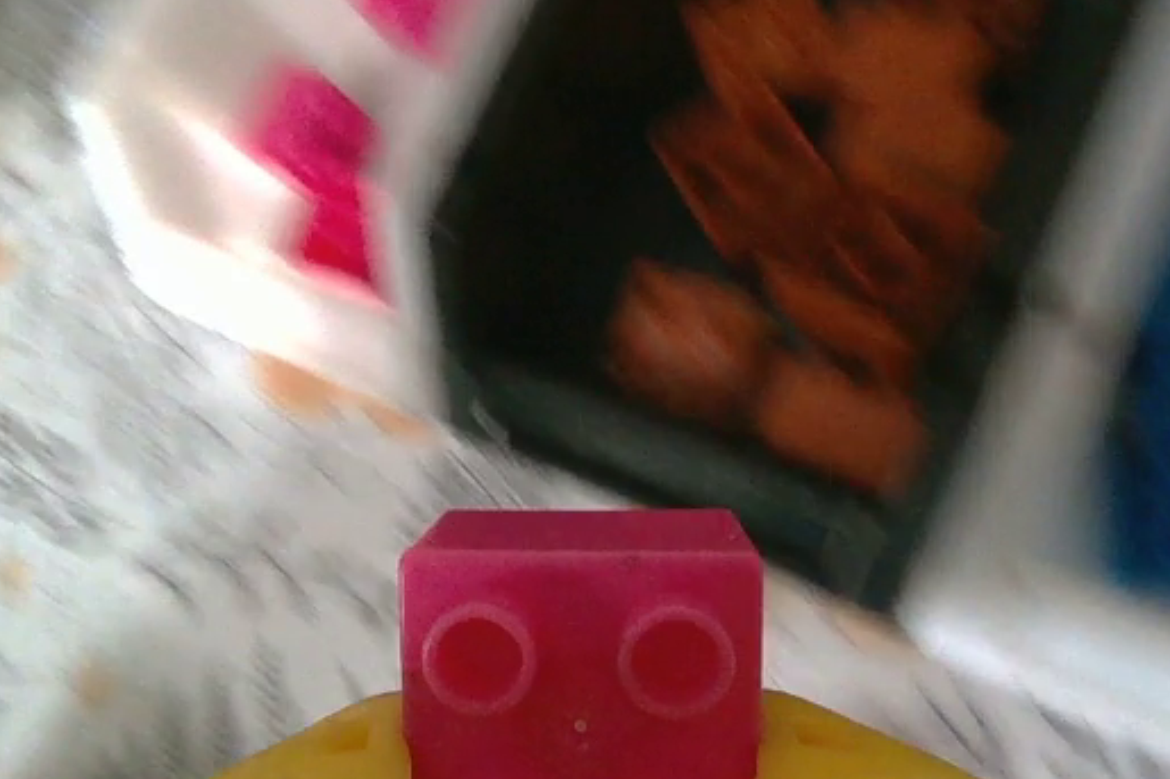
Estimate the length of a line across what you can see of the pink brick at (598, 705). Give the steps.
Real size ~ 3.1 cm
Edges: (405, 705), (759, 705)
Apparent size = 759 - 405 = 354 px
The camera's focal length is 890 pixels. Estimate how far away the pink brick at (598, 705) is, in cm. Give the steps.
Depth = focal length * real size / apparent size = 890 * 3.1 / 354 = 7.8 cm
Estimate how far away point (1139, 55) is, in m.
0.143
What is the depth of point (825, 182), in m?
0.211
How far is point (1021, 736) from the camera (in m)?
0.195
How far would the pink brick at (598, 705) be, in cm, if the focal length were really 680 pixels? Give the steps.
Depth = focal length * real size / apparent size = 680 * 3.1 / 354 = 6.0 cm
